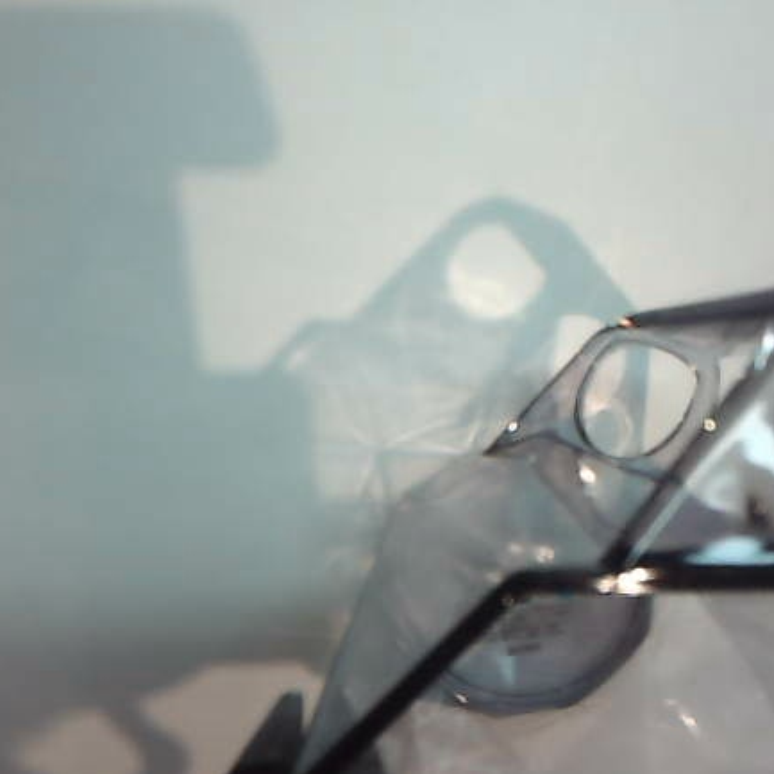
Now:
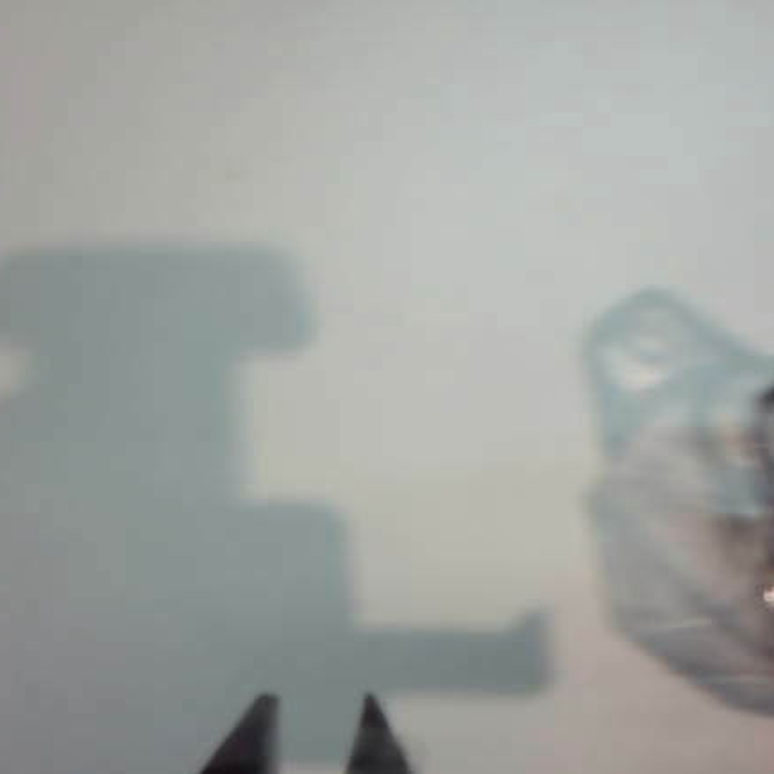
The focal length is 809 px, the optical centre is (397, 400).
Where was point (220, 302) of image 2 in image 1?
out of view
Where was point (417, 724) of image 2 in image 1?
out of view
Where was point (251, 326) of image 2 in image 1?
out of view
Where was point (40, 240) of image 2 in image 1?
out of view
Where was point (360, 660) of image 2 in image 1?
out of view
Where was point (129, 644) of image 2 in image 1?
out of view
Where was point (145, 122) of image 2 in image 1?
out of view
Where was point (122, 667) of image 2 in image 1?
out of view
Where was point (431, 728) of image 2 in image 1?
out of view
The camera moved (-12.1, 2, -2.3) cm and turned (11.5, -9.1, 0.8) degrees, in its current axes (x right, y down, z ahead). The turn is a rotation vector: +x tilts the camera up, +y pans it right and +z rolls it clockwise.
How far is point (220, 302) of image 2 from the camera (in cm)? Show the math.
Same point in image 1: out of view, so can't triangulate
Depth ≈ 22.6 cm
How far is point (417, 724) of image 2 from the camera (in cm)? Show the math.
Same point in image 1: out of view, so can't triangulate
Depth ≈ 20.8 cm
